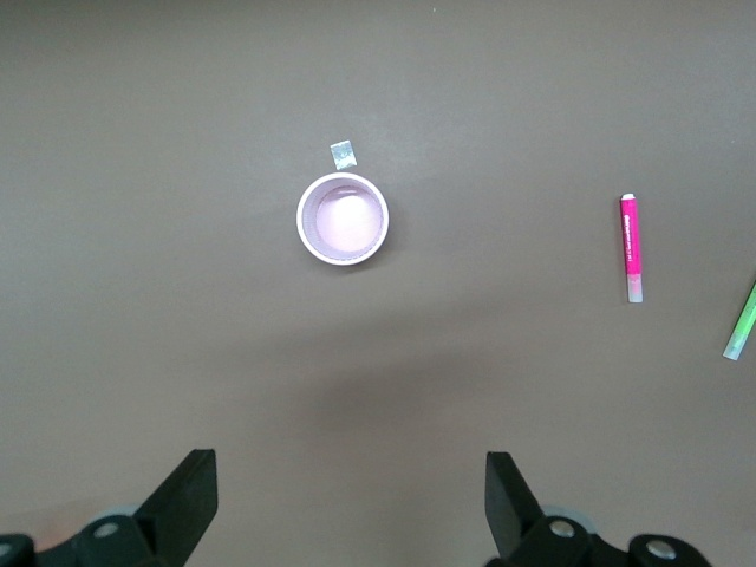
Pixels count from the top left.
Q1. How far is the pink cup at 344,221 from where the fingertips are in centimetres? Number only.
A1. 40.0

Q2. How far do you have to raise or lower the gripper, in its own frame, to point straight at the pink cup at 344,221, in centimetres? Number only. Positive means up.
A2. 10.8

